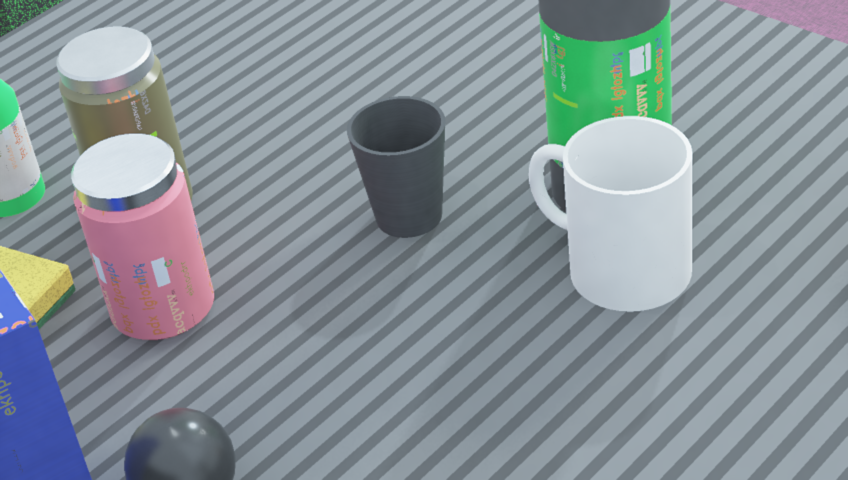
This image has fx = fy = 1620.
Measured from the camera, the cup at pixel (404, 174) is 112.4 centimeters away.
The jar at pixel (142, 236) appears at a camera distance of 105.1 centimeters.
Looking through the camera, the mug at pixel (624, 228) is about 104.1 centimeters away.
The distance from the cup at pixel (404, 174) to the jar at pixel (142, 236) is 18.9 centimeters.
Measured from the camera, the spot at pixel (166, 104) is 116.4 centimeters away.
